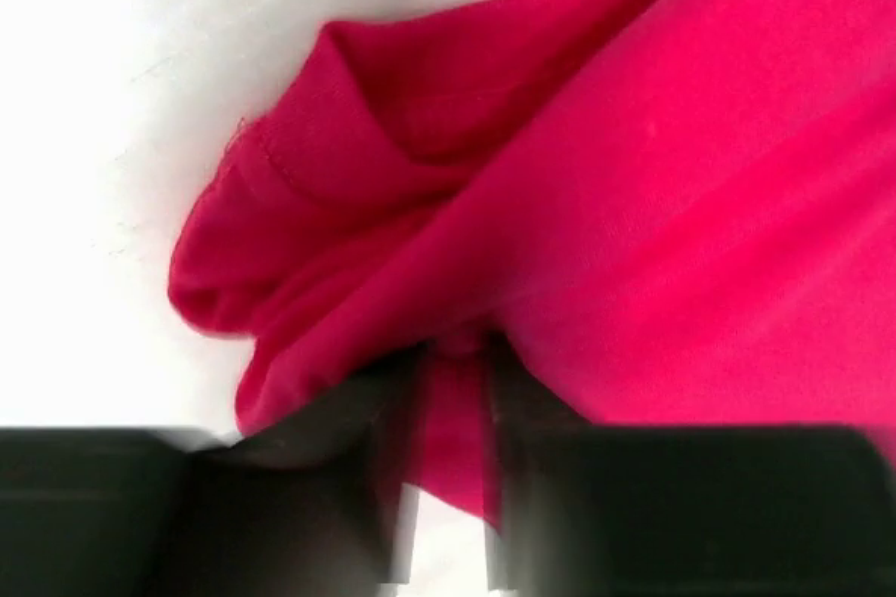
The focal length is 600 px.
how far do I still have to push forward to be even with the pink cloth seen at (673, 163)
Give it in m.
0.008

Lateral shift needed to align the end effector with the pink cloth seen at (673, 163)? Give it in m.
0.044 to the right

